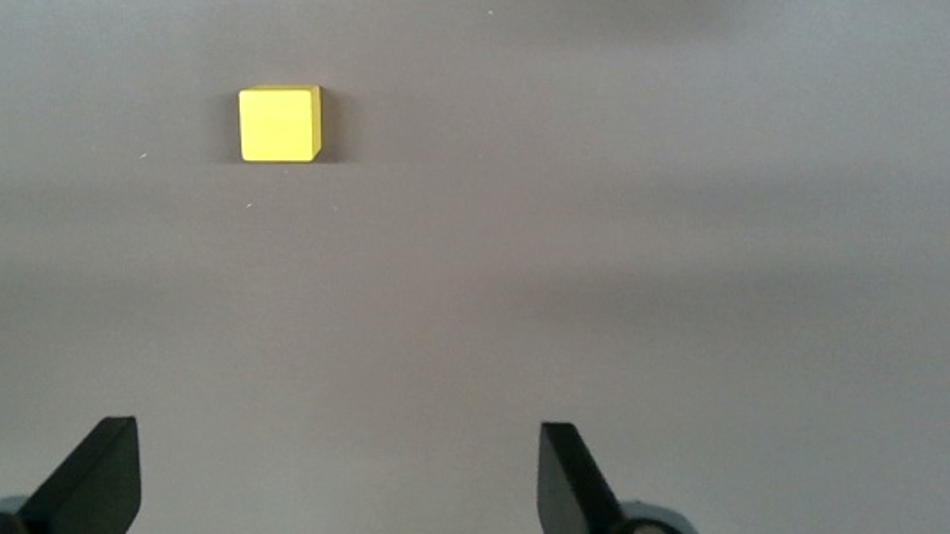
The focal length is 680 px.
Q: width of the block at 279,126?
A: Somewhere near 2.3 inches.
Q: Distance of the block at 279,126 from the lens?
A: Roughly 18.5 inches.
